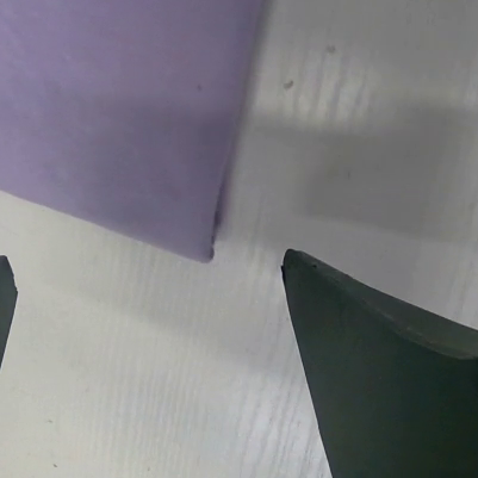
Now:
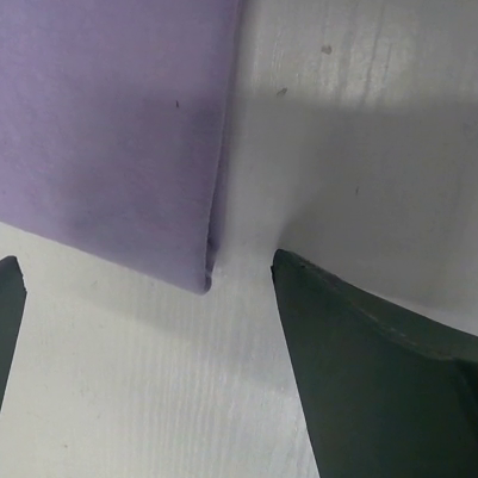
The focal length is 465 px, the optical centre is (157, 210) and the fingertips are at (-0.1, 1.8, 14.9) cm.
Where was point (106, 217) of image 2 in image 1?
[120, 189]
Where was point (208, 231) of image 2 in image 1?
[216, 204]
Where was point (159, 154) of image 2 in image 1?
[177, 132]
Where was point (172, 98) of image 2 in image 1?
[193, 82]
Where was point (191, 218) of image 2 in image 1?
[202, 190]
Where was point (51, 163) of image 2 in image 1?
[72, 138]
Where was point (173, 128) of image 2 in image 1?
[192, 109]
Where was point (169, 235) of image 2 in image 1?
[179, 206]
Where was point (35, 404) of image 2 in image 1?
[21, 380]
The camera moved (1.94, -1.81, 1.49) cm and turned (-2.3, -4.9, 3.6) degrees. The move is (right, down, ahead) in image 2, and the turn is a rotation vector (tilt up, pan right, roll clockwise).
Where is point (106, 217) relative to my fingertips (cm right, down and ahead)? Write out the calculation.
In image 1: (120, 189)
Lens distortion: small
With the camera's turn undone = (120, 189) rotated by (2.3, 4.9, -3.6) degrees = (158, 171)
Shift in x = 158 − 106 = 52 px
Pixels from centre = 158 − 157 = 1 px
Depth = (focal length × move right − pixels from centre × move ahead) / shift = (465 × 1.94 − 1 × 1.49) / 52 = (902.1 − 1.49) / 52 = 900.61 / 52 = 17.3 cm
Right of the camera = (x − centre x) × depth / focal length = (106 − 157) × 17.3 / 465 = -1.9 cm
Down from the camera = (y − centre y) × depth / focal length = (217 − 210) × 17.3 / 465 = 0.3 cm
Offset = (right, down, depth) − fingertips = (-1.9, 0.3, 17.3) − (-0.1, 1.8, 14.9) = (-1.8, -1.5, 2.4) cm
Would the fingertips close on that exact spot? no
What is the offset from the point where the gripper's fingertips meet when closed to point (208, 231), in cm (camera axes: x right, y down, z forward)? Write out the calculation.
In image 1: (216, 204)
Lens distortion: small
With the camera's turn undone = (216, 204) rotated by (2.3, 4.9, -3.6) degrees = (256, 180)
Shift in y = 180 − 231 = -51 px
Pixels from centre = 180 − 210 = -30 px
Depth = (focal length × move down − pixels from centre × move ahead) / shift = (465 × (-1.81) − (-30) × 1.49) / (-51) = (-841.65 − (-44.7)) / (-51) = -796.95 / (-51) = 15.6 cm
Right of the camera = (x − centre x) × depth / focal length = (208 − 157) × 15.6 / 465 = 1.7 cm
Down from the camera = (y − centre y) × depth / focal length = (231 − 210) × 15.6 / 465 = 0.7 cm
Offset = (right, down, depth) − fingertips = (1.7, 0.7, 15.6) − (-0.1, 1.8, 14.9) = (1.8, -1.1, 0.7) cm
Would the fingertips close on that exact spot? maybe
